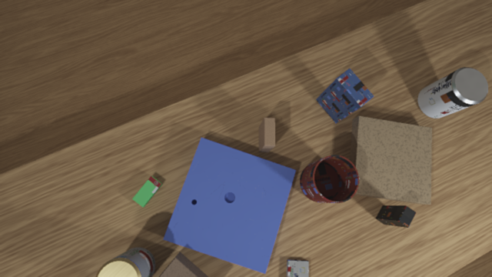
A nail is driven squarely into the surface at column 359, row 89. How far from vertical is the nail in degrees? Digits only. 0
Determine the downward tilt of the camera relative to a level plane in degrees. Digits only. 77
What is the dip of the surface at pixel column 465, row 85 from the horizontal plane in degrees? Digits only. 0
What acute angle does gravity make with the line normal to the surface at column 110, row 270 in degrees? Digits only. 0
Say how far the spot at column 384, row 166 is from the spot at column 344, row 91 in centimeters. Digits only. 18.2
